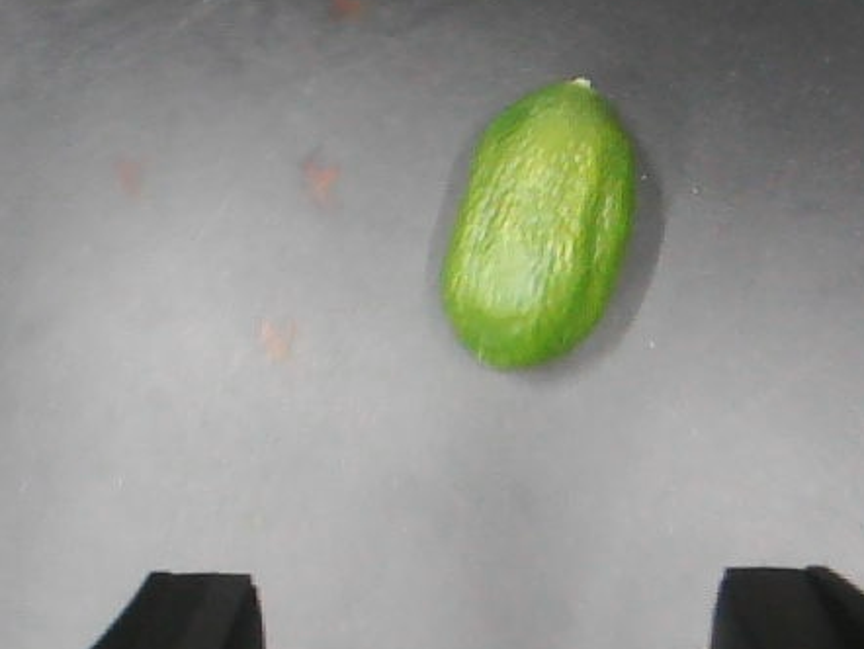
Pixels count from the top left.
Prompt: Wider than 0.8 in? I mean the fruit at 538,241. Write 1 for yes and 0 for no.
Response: 1

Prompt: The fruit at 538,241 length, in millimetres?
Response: 79 mm

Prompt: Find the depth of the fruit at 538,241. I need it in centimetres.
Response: 23.9 cm

